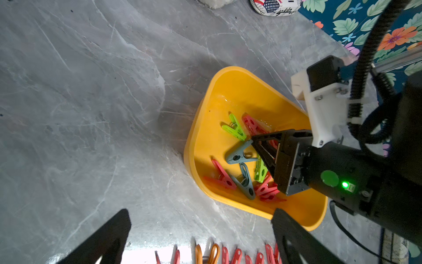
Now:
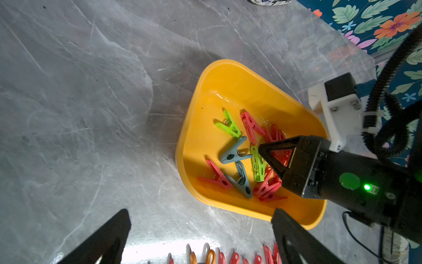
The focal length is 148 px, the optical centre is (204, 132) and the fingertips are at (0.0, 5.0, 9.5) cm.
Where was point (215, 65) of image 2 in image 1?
[224, 72]
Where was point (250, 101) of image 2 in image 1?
[255, 105]
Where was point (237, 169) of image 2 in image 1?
[241, 171]
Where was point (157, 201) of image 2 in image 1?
[166, 194]
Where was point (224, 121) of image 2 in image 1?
[230, 124]
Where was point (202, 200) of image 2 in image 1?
[209, 194]
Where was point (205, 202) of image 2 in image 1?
[211, 196]
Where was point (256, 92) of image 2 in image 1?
[261, 97]
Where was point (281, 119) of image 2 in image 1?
[283, 123]
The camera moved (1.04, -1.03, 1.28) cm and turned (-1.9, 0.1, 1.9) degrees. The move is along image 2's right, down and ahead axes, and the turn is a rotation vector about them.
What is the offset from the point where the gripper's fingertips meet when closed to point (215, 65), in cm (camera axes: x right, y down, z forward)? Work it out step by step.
Match in image 1: (224, 72)
Lens distortion: small
With the camera's turn undone = (224, 72) rotated by (1.9, -0.1, -1.9) degrees = (222, 66)
Parallax in x = 222 - 215 = 7 px, too small to triangulate
Estimated depth ~ 17.4 cm
Right of the camera ~ 1.3 cm
Down from the camera ~ -7.4 cm
Offset = (right, down, depth) - fingertips = (1.3, -7.4, 17.4) - (0.0, 5.0, 9.5) = (1.3, -12.4, 7.9) cm
Is that point where the fingertips would close? no
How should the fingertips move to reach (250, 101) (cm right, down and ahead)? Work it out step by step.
Match in image 1: (255, 105)
Lens distortion: small
With the camera's turn undone = (255, 105) rotated by (1.9, -0.1, -1.9) degrees = (254, 98)
Parallax in x = 254 - 250 = 4 px, too small to triangulate
Estimated depth ~ 24.1 cm
Right of the camera ~ 7.5 cm
Down from the camera ~ -4.8 cm
Offset = (right, down, depth) - fingertips = (7.5, -4.8, 24.1) - (0.0, 5.0, 9.5) = (7.5, -9.8, 14.6) cm
Is that point where the fingertips would close? no
